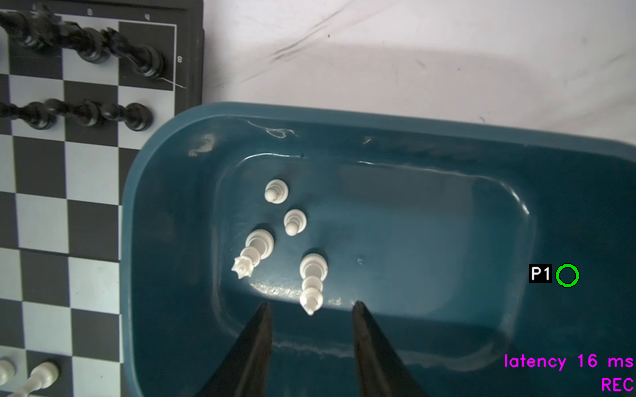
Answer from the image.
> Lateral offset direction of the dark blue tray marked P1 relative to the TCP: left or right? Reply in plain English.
I'd say right.
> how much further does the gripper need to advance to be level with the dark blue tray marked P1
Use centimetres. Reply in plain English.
About 3.1 cm, forward only.
